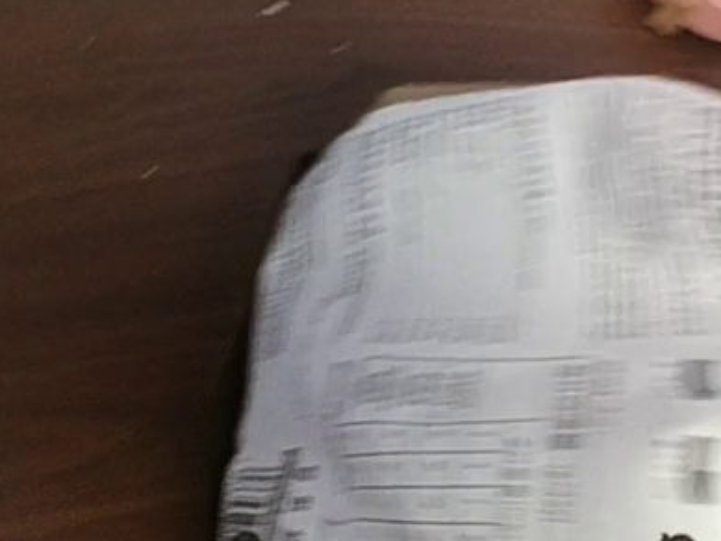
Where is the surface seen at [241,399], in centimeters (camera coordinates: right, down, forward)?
(-5.9, 6.3, 30.0)

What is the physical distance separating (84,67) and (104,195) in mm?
94

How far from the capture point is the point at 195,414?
0.966 feet

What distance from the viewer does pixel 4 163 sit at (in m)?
0.325

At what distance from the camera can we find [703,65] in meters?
0.431

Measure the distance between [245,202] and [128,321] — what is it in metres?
0.089

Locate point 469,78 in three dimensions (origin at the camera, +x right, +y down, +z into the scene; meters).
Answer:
(0.070, -0.125, 0.389)

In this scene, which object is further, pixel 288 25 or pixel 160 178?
pixel 288 25

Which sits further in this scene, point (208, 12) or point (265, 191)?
point (208, 12)

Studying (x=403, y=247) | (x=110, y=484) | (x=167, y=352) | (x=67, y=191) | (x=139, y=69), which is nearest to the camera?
(x=403, y=247)

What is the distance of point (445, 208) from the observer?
0.673 ft

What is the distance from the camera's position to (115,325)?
0.304 metres

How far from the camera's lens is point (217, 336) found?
0.309m

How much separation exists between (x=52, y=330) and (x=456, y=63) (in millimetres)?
293

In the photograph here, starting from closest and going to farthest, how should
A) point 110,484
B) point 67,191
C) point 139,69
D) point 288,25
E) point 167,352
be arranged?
point 110,484, point 167,352, point 67,191, point 139,69, point 288,25

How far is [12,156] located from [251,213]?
0.152 m

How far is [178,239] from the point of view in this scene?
324 mm

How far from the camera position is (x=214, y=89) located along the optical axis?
1.182 feet

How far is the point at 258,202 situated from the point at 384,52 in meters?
0.134

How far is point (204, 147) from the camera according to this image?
0.345m

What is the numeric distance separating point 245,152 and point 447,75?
0.140m

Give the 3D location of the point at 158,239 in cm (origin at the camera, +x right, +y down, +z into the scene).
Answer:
(-10.8, -1.6, 32.3)

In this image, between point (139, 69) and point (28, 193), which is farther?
point (139, 69)
